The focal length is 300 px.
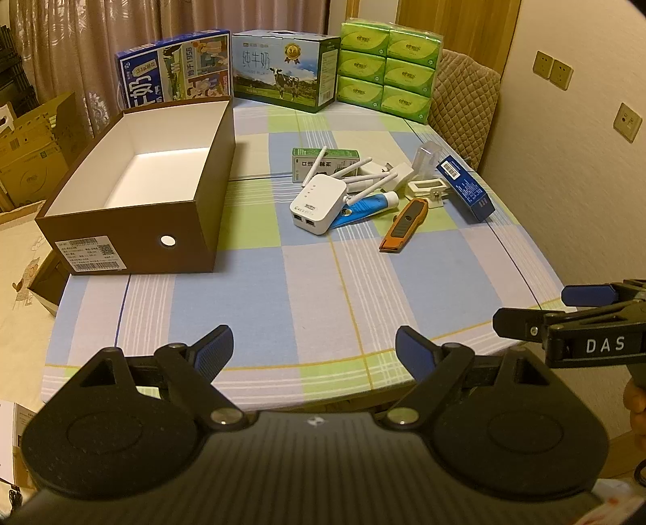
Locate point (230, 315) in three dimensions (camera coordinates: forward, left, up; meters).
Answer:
(0.339, 0.099, -0.069)

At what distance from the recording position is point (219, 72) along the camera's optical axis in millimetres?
625

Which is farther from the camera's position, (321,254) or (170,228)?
(321,254)

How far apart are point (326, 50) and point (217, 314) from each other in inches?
25.41

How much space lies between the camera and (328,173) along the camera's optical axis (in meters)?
0.511

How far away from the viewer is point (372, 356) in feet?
1.033

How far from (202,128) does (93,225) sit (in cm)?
34.7

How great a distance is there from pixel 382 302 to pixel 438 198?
24.8cm

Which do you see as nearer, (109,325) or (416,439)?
(416,439)

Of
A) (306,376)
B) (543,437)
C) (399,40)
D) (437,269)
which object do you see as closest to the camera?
(543,437)

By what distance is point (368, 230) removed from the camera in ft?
1.476

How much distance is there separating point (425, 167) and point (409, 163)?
0.345ft

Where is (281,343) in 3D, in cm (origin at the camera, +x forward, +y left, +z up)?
(32.0, 3.8, -9.6)

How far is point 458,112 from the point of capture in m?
0.893

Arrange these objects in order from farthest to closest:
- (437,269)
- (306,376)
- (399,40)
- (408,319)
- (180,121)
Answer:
(399,40) → (180,121) → (437,269) → (408,319) → (306,376)

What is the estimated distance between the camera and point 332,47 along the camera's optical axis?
63.1 cm

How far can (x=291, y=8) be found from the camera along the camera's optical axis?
118.8 cm

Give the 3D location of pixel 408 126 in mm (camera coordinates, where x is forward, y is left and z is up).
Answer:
(717, -245, 342)

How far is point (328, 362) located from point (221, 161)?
1.099ft

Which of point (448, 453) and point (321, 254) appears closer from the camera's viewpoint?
point (448, 453)

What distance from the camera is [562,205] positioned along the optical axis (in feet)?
2.450

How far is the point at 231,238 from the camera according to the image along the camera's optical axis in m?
0.423

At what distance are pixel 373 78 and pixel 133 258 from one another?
28.12 inches
